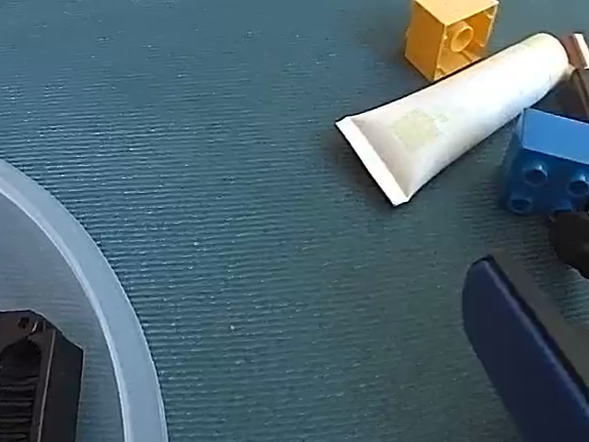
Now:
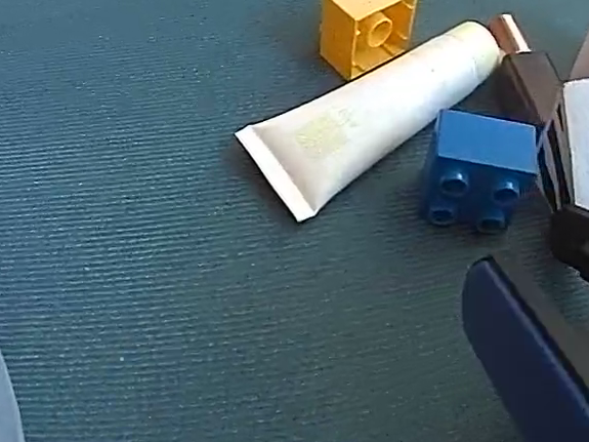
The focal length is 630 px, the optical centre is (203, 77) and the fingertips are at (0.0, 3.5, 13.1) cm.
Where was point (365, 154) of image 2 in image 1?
[452, 146]
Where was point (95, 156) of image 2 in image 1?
[194, 139]
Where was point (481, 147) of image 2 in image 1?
[560, 142]
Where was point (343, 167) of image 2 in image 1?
[434, 158]
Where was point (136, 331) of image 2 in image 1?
[245, 301]
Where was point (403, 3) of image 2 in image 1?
[484, 13]
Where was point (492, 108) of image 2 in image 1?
[564, 110]
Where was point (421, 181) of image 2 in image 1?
[500, 174]
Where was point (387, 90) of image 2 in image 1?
[471, 91]
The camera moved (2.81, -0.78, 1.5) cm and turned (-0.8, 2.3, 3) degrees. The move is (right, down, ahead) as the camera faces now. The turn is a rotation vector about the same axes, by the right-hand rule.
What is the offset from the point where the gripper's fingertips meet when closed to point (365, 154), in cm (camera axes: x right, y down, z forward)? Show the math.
Same point in image 1: (452, 146)
Lens distortion: too large to triangulate
Estimated depth ≈ 19.9 cm
Right of the camera ≈ 5.3 cm
Down from the camera ≈ 2.5 cm
Offset = (right, down, depth) − fingertips = (5.3, 2.5, 19.9) − (0.0, 3.5, 13.1) = (5.3, -1.0, 6.8) cm
Is that point where the fingertips would close? no
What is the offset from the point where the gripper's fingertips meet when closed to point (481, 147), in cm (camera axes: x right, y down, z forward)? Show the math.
Same point in image 1: (560, 142)
Lens distortion: too large to triangulate
Estimated depth ≈ 16.9 cm
Right of the camera ≈ 8.1 cm
Down from the camera ≈ 2.0 cm
Offset = (right, down, depth) − fingertips = (8.1, 2.0, 16.9) − (0.0, 3.5, 13.1) = (8.1, -1.5, 3.8) cm
Is that point where the fingertips would close? no
